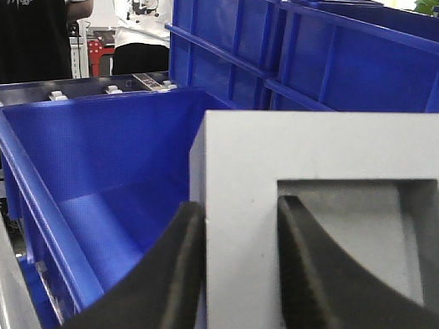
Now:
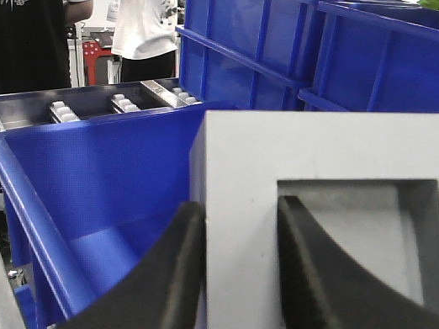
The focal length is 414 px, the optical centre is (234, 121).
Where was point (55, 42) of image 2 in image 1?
[57, 38]
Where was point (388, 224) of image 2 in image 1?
moved
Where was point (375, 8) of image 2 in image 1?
[335, 7]
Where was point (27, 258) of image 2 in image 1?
[21, 212]
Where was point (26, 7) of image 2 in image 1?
[31, 7]
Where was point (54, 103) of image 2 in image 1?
[53, 93]
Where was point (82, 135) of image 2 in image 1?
[71, 112]
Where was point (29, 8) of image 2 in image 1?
[33, 7]
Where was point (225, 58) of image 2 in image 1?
[207, 52]
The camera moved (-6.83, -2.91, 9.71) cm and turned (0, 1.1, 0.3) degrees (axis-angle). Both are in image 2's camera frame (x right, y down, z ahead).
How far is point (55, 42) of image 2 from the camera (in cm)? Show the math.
Match in image 1: (57, 38)
Lens distortion: small
With the camera's turn undone = (57, 38) rotated by (0, -1.1, -0.3) degrees = (47, 38)
Disparity in x = 47 - 55 = -8 px, too small to triangulate
Depth by eye ≈ 126.8 cm
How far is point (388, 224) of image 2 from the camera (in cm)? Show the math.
Match in image 1: it moved, so can't triangulate
Depth by eye ≈ 13.6 cm
